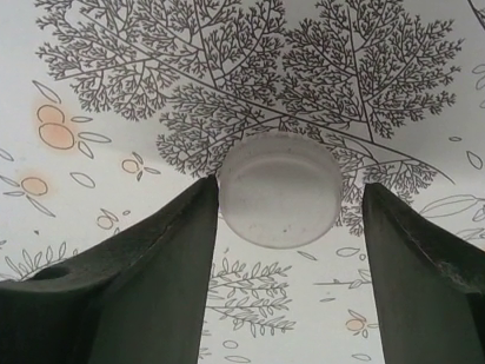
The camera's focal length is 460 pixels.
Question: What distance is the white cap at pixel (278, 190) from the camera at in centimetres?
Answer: 13.8

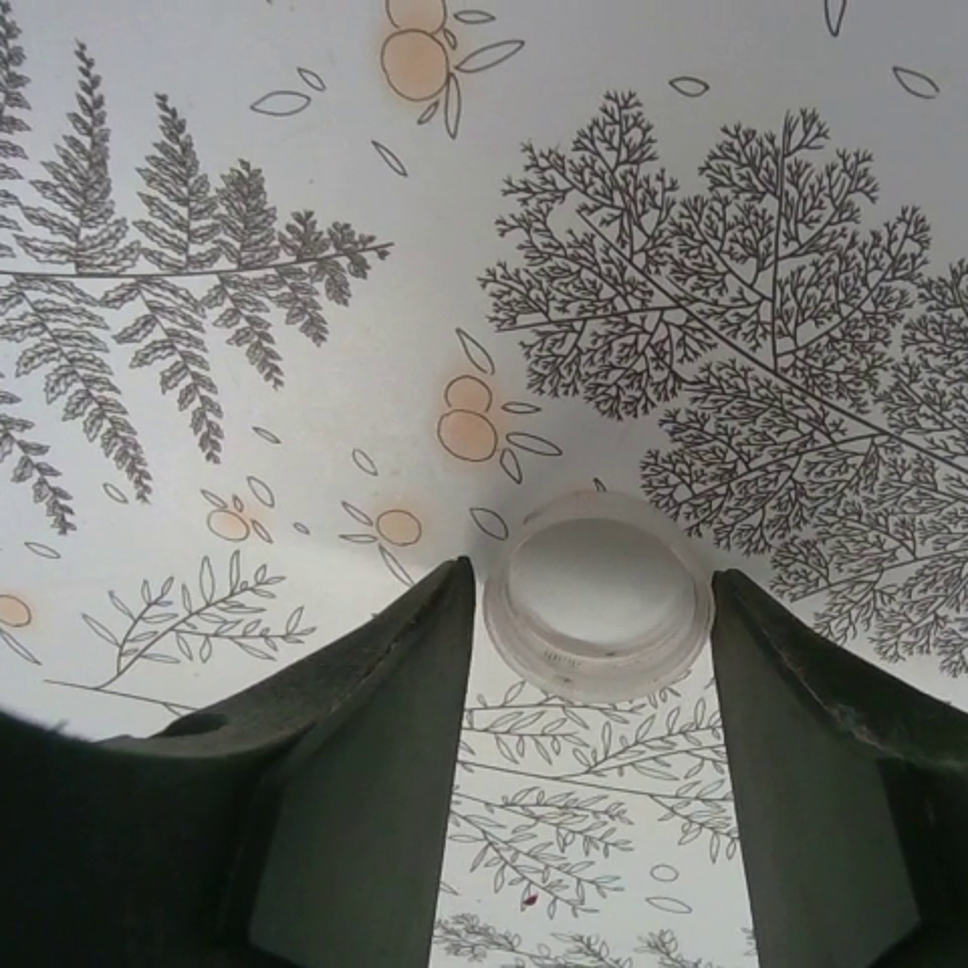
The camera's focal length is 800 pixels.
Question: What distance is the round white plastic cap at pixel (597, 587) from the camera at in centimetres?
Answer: 15.1

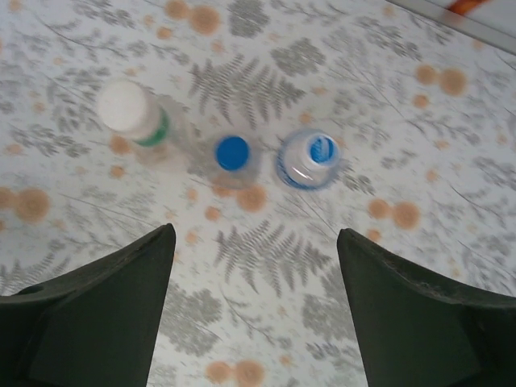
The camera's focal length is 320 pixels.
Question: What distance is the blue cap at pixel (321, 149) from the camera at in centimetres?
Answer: 27.6

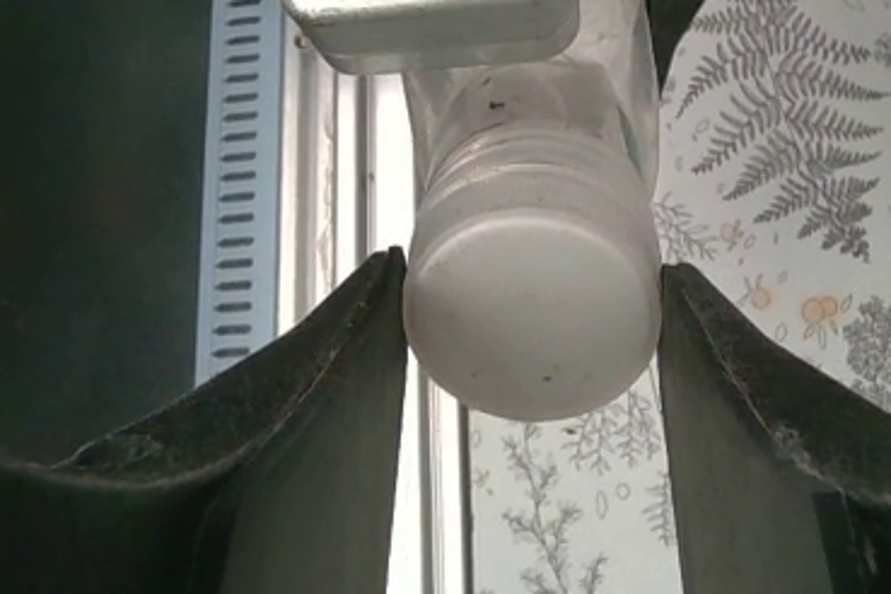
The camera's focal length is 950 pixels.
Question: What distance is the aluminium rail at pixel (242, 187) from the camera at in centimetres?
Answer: 48.5

